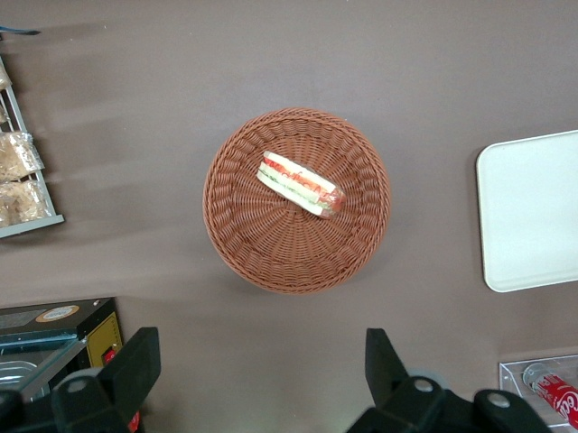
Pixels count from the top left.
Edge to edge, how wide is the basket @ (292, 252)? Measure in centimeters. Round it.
roughly 29 centimeters
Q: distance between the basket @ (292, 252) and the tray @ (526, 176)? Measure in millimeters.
About 423 millimeters.
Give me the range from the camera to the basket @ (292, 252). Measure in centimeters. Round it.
61 centimeters from the camera.
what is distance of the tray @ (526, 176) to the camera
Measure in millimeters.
Approximately 596 millimeters.
